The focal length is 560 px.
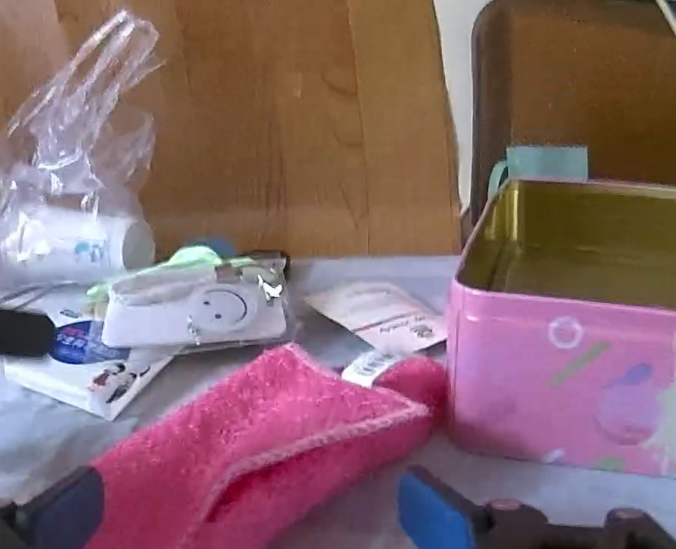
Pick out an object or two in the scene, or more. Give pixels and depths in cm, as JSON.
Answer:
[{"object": "tablecloth", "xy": [666, 497], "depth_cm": 18.3}, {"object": "wooden board", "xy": [260, 44], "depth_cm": 55.3}]

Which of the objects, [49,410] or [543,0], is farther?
[543,0]

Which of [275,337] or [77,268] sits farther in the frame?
[77,268]

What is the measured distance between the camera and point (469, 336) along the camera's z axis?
0.215 metres

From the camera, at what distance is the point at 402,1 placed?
525 millimetres

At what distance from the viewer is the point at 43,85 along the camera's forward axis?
21.42 inches

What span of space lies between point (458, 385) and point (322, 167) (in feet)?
1.324

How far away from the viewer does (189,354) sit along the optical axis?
0.330 metres

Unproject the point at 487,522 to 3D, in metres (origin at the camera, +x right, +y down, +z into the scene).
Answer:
(0.027, 0.042, 0.089)

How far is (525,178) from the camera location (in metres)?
0.465

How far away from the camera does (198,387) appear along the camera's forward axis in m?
0.293

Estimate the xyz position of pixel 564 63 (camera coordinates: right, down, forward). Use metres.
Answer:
(0.227, -0.209, 0.498)

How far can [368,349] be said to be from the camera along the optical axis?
323 millimetres

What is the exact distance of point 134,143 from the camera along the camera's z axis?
0.578 metres

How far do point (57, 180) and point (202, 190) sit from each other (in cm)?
17.3

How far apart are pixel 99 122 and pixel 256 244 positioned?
0.707 ft

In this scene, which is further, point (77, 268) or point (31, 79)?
point (31, 79)

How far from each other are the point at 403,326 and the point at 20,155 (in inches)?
18.50
